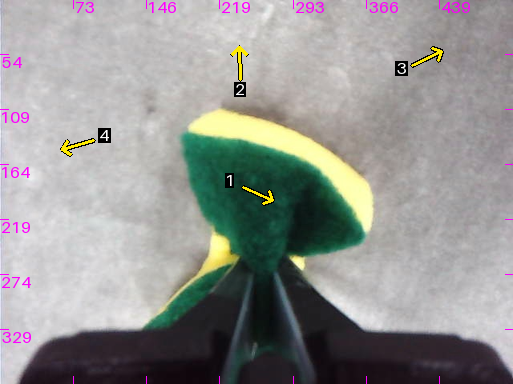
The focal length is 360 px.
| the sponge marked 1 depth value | 11.6 centimeters |
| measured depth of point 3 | 12.1 centimeters |
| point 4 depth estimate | 14.1 centimeters |
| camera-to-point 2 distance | 12.6 centimeters |
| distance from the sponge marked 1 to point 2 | 5.5 centimeters |
